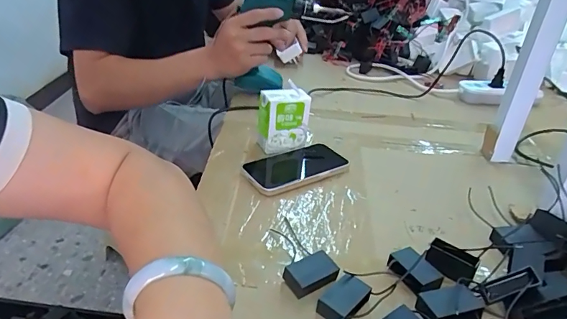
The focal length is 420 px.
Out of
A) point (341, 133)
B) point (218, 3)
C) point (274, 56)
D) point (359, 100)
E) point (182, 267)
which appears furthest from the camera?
point (218, 3)

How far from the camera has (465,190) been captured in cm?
55.8

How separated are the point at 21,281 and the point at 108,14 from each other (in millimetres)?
916

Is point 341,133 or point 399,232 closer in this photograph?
point 399,232

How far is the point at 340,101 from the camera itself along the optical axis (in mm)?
820

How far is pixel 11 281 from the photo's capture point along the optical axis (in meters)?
1.290

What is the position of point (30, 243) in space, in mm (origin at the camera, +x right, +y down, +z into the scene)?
(-883, 292, 1436)

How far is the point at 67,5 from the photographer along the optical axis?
856 mm

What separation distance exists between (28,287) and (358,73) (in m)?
1.182

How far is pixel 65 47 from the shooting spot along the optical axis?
2.666 ft

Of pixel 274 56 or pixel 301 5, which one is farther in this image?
pixel 274 56

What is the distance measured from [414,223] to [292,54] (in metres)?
0.566

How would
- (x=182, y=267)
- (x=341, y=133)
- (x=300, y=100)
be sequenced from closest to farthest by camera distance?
1. (x=182, y=267)
2. (x=300, y=100)
3. (x=341, y=133)

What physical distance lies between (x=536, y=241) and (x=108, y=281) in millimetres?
1233

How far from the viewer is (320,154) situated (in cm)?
61.5

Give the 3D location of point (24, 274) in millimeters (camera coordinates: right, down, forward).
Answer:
(-830, 368, 1318)

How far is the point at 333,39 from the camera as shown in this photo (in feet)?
3.389

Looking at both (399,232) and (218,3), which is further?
(218,3)

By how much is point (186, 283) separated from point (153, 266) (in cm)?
2.0

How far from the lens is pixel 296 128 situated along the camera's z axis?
0.605 metres

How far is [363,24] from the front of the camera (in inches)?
40.44

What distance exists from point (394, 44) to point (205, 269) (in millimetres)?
868

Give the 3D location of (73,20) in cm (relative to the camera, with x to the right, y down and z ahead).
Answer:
(-44.3, -29.4, 87.7)
